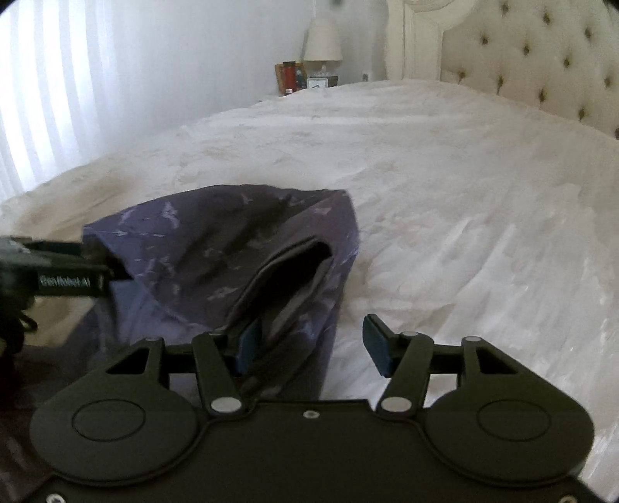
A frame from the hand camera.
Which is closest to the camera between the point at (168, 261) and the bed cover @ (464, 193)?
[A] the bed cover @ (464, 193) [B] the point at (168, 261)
B
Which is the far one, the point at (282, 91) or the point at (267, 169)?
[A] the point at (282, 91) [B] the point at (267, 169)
A
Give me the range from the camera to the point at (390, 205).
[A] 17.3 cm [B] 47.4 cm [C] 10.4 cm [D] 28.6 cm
D
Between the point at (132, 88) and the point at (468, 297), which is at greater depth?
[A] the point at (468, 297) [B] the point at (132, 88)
B
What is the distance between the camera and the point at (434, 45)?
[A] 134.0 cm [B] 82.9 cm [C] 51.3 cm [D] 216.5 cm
B
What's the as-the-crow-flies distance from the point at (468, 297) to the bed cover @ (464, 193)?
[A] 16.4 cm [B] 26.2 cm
A
